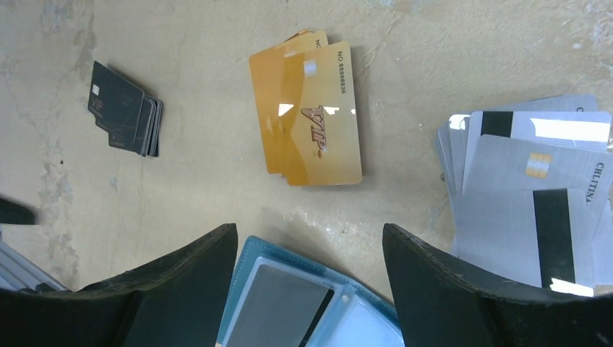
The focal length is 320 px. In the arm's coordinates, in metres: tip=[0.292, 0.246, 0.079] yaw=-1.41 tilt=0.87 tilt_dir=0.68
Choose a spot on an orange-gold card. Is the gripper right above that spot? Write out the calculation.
Orange-gold card: at (322, 163)
Spot straight below the gripper: (361, 209)
Error right in the picture ≈ -0.022 m
Error up in the picture ≈ 0.031 m
Picture right, in the arm's axes = (cos(yaw), sin(yaw)) = (cos(-1.41), sin(-1.41)) = (0.160, -0.987)
Picture up, in the arm's axes = (-sin(yaw), cos(yaw)) = (0.987, 0.160)
Move = error right × picture right + error up × picture up = -0.022 × (0.160, -0.987) + 0.031 × (0.987, 0.160) = (0.027, 0.027) m
Target = tip + move = (0.292, 0.246) + (0.027, 0.027) = (0.319, 0.273) m
Length of the move = √(0.027² + 0.027²) = 0.038 m
Lined up (within 0.02 m)? 0.038 ≥ 0.02, so no
